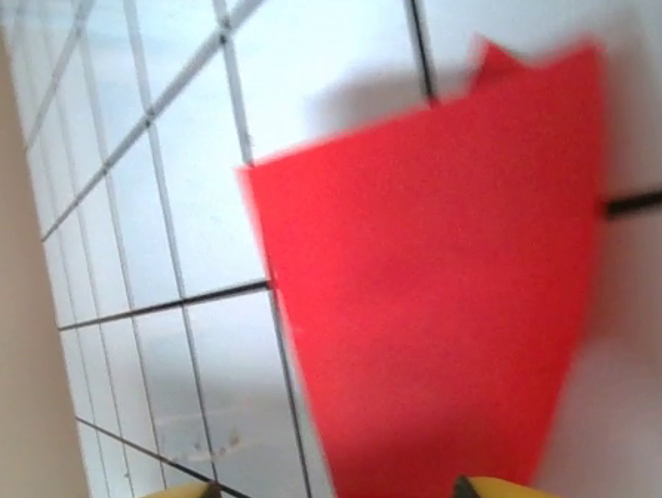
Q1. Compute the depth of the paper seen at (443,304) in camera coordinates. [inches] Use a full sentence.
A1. The z-distance from the camera to the paper seen at (443,304) is 6 in.

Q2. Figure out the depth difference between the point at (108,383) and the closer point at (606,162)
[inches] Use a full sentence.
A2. Along the depth axis, the point at (108,383) lies beyond the point at (606,162) by 14 in.

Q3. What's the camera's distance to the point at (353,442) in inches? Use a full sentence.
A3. From where the picture was taken, the point at (353,442) is about 6 in away.

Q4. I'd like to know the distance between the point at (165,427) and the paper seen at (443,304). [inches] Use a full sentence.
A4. Measured in 3D, the distance from the point at (165,427) to the paper seen at (443,304) is 11 in.

